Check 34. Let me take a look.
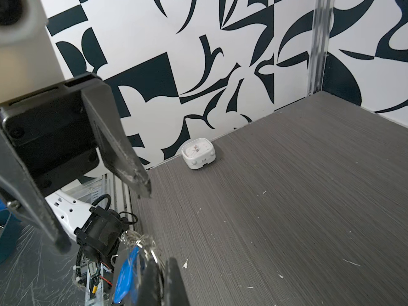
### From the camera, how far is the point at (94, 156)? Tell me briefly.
Somewhere near 0.166 meters.

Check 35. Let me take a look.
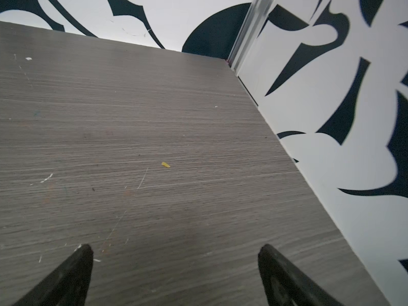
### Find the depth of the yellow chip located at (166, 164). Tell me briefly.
Depth: 0.207 meters.

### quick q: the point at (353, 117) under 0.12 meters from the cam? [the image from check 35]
nope

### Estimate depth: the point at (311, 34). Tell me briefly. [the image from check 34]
Somewhere near 0.748 meters.

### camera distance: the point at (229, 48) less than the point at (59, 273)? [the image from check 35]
nope

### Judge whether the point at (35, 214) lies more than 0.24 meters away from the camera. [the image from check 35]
nope

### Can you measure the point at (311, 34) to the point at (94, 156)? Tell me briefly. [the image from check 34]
0.803 meters

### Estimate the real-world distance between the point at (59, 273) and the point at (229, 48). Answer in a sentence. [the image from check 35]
The distance is about 0.549 meters.

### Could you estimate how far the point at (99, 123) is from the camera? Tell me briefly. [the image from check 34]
Roughly 0.128 meters.

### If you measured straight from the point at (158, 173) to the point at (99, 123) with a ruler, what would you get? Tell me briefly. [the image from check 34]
Roughly 0.547 meters.

